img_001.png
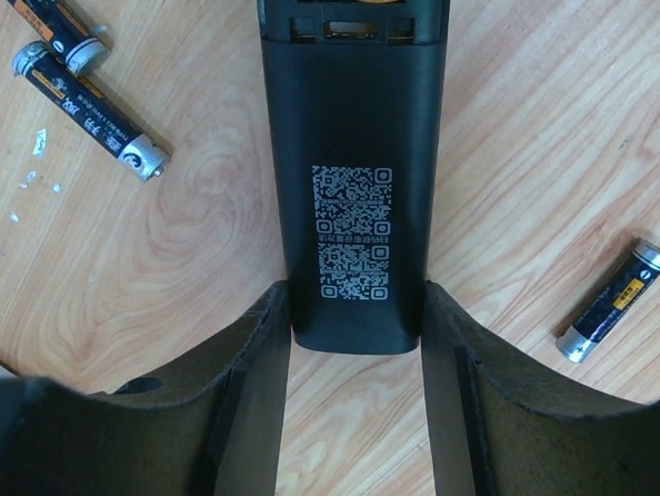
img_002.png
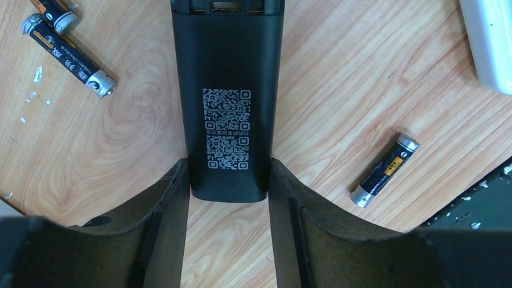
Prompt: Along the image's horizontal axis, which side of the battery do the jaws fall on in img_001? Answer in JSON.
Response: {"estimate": "right"}

